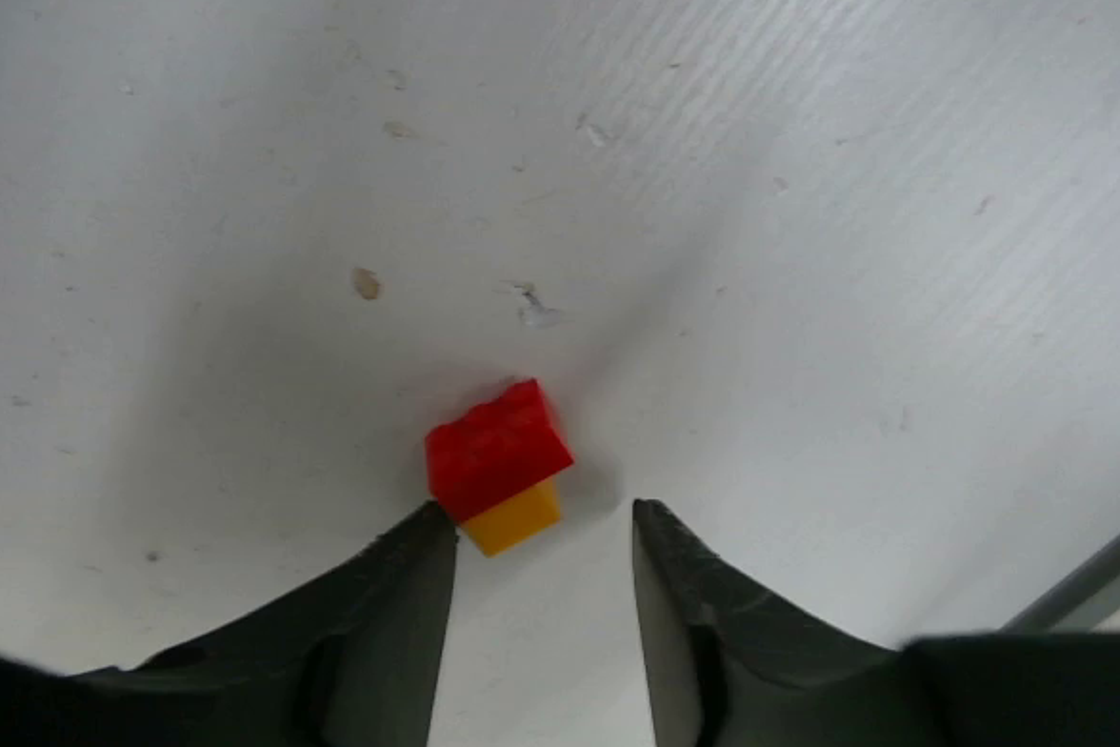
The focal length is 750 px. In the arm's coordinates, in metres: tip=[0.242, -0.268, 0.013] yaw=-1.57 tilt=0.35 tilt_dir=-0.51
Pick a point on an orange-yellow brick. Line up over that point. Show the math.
Orange-yellow brick: at (515, 519)
Spot straight below the gripper: (533, 502)
Offset right in the picture: about -0.005 m
Offset up in the picture: about 0.009 m, ignoring height (the point only appears below the landing spot because of the viewpoint)
Picture right, in the arm's axes = (cos(yaw), sin(yaw)) = (cos(-1.57), sin(-1.57)) = (0.001, -1.000)
Picture up, in the arm's axes = (-sin(yaw), cos(yaw)) = (1.000, 0.001)
Move = offset right * picture right + offset up * picture up = -0.005 * (0.001, -1.000) + 0.009 * (1.000, 0.001) = (0.009, 0.005) m
Target = tip + move = (0.242, -0.268) + (0.009, 0.005) = (0.251, -0.263) m
Length of the move = sqrt(0.009^2 + 0.005^2) = 0.010 m
Lined up already (within 0.02 m)? 0.010 < 0.02, so yes
